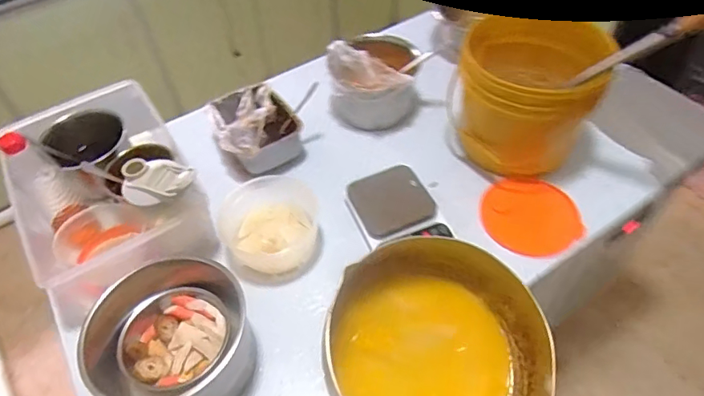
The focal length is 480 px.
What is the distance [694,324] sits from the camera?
1.386 meters

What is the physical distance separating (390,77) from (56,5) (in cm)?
141.1

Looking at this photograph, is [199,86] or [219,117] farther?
[199,86]

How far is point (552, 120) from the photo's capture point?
76.7 centimetres

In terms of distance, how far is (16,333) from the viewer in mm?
1524

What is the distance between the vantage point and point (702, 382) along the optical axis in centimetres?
134.8

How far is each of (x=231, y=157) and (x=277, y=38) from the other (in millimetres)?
1336

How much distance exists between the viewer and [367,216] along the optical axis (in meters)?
0.809

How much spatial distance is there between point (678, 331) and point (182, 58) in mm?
1939

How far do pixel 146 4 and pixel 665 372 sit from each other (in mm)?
2073

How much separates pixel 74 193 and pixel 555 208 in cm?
80.4

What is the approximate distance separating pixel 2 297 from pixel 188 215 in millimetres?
1340

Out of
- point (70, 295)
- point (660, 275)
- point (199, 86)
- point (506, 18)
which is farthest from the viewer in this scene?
point (199, 86)

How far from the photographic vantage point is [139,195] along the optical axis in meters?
0.684

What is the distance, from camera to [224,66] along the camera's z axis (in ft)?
6.521

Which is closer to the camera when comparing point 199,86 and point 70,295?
point 70,295

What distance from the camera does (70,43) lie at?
1.751m

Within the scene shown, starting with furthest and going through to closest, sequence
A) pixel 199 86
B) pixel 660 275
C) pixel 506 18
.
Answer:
pixel 199 86
pixel 660 275
pixel 506 18

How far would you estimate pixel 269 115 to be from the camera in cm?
90.2

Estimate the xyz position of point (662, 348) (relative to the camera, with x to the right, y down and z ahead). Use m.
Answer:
(0.909, 0.440, 1.415)

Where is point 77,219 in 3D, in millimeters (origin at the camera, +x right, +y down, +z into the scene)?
(-445, 34, 784)

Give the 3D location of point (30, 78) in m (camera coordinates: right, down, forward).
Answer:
(-1.168, -0.435, 1.756)

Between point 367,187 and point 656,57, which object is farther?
point 656,57
